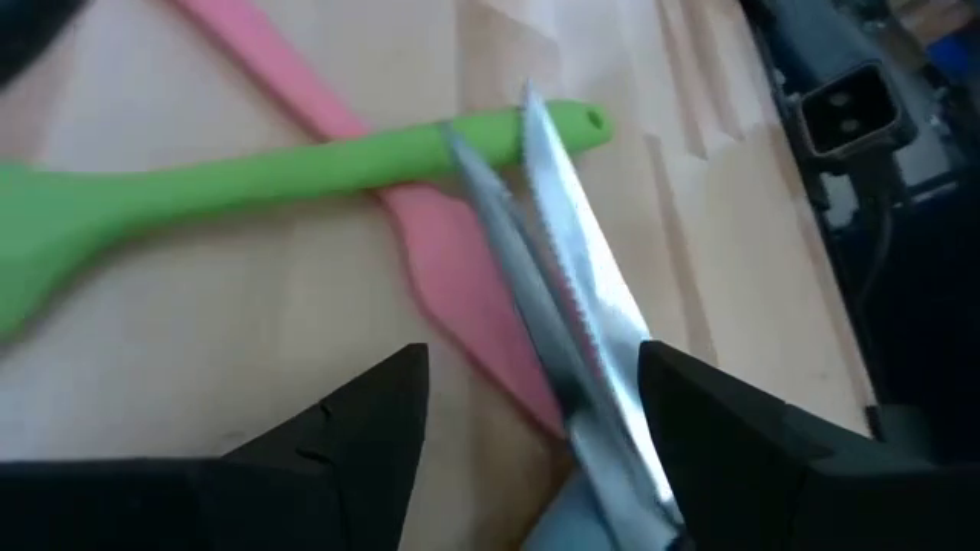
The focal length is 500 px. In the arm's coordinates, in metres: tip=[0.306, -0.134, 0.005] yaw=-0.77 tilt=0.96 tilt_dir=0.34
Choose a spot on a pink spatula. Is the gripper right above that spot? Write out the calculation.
Pink spatula: at (437, 251)
Spot straight below the gripper: (509, 379)
Offset right in the picture ≈ -0.022 m
Offset up in the picture ≈ 0.027 m
Picture right, in the arm's axes = (cos(yaw), sin(yaw)) = (cos(-0.77), sin(-0.77)) = (0.718, -0.696)
Picture up, in the arm's axes = (-sin(yaw), cos(yaw)) = (0.696, 0.718)
Move = offset right · picture right + offset up · picture up = -0.022 · (0.718, -0.696) + 0.027 · (0.696, 0.718) = (0.003, 0.035) m
Target = tip + move = (0.306, -0.134) + (0.003, 0.035) = (0.309, -0.099) m
Length of the move = √(0.003² + 0.035²) = 0.035 m
Lined up (within 0.02 m)? 0.035 ≥ 0.02, so no
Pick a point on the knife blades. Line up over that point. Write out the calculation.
Knife blades: at (590, 352)
Spot straight below the gripper: (509, 379)
Offset right in the picture ≈ 0.016 m
Offset up in the picture ≈ 0.005 m
Picture right, in the arm's axes = (cos(yaw), sin(yaw)) = (cos(-0.77), sin(-0.77)) = (0.718, -0.696)
Picture up, in the arm's axes = (-sin(yaw), cos(yaw)) = (0.696, 0.718)
Move = offset right · picture right + offset up · picture up = 0.016 · (0.718, -0.696) + 0.005 · (0.696, 0.718) = (0.015, -0.008) m
Target = tip + move = (0.306, -0.134) + (0.015, -0.008) = (0.321, -0.142) m
Length of the move = √(0.015² + (-0.008)²) = 0.017 m
Lined up before moving (within 0.02 m)? 0.017 < 0.02, so yes
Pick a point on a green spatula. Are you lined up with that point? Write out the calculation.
Green spatula: at (291, 169)
Spot straight below the gripper: (509, 379)
Offset right in the picture ≈ -0.057 m
Offset up in the picture ≈ 0.033 m
Picture right, in the arm's axes = (cos(yaw), sin(yaw)) = (cos(-0.77), sin(-0.77)) = (0.718, -0.696)
Picture up, in the arm's axes = (-sin(yaw), cos(yaw)) = (0.696, 0.718)
Move = offset right · picture right + offset up · picture up = -0.057 · (0.718, -0.696) + 0.033 · (0.696, 0.718) = (-0.018, 0.063) m
Target = tip + move = (0.306, -0.134) + (-0.018, 0.063) = (0.288, -0.071) m
Length of the move = √((-0.018)² + 0.063²) = 0.066 m
Lined up (within 0.02 m)? 0.066 ≥ 0.02, so no
